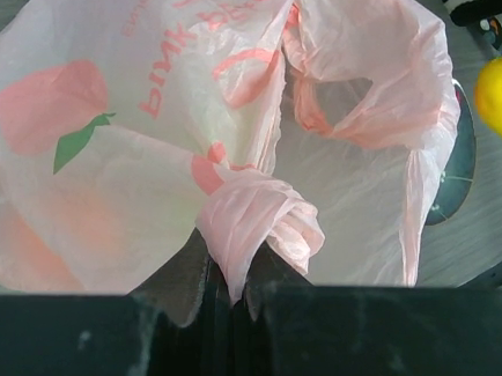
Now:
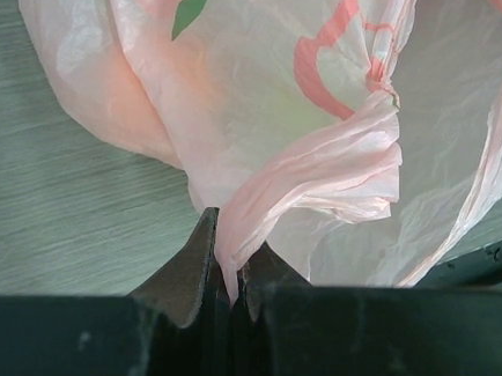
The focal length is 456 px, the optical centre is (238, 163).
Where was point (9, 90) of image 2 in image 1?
out of view
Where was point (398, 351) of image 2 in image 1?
on the gripper
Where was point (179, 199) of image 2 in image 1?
hidden
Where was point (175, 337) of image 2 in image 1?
on the gripper
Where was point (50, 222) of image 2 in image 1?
out of view
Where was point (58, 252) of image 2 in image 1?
out of view
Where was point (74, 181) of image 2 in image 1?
out of view
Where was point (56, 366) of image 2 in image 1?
on the gripper
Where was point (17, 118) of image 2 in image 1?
out of view
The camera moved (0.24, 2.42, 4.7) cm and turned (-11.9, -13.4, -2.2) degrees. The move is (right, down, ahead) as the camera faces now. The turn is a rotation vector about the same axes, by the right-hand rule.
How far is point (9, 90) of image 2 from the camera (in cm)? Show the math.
Same point in image 1: out of view, so can't triangulate
Depth ≈ 29.5 cm
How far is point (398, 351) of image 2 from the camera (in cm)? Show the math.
Same point in image 1: it moves with the camera, so can't triangulate
Depth ≈ 3.1 cm
